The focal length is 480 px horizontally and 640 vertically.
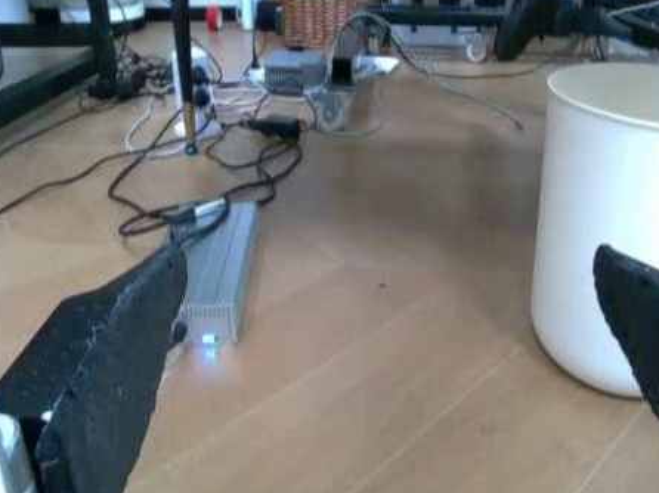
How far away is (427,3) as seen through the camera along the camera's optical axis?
6.265 ft

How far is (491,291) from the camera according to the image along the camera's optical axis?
693mm

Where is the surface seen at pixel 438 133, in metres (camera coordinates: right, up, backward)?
(0.279, 0.217, -1.218)

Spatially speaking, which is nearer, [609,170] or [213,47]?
[609,170]

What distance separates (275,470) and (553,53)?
182.6 cm

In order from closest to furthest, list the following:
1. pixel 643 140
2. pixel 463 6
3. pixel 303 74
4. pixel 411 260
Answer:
pixel 643 140, pixel 411 260, pixel 303 74, pixel 463 6

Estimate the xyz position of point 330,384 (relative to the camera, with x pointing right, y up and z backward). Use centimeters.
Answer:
(0.2, -12.3, -56.8)

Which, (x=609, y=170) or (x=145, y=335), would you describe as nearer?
(x=145, y=335)

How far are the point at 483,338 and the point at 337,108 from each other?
28.02 inches

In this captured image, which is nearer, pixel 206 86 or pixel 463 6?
pixel 206 86

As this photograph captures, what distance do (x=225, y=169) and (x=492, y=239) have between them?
58.9 centimetres

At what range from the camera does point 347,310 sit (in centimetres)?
67.3

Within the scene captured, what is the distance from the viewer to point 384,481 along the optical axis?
466 millimetres

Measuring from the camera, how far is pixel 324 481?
46.9 cm

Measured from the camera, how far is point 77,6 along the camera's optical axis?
2.215 metres

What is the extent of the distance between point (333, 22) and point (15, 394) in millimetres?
2019

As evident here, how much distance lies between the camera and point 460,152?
1110mm

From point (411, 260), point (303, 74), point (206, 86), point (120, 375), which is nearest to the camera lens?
point (120, 375)

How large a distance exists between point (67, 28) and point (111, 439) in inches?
75.58

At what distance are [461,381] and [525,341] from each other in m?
0.110

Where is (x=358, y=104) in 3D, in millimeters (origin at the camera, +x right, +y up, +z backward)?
(87, 317, -1422)

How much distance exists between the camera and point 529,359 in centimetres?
58.6

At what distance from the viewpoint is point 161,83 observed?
162.9cm
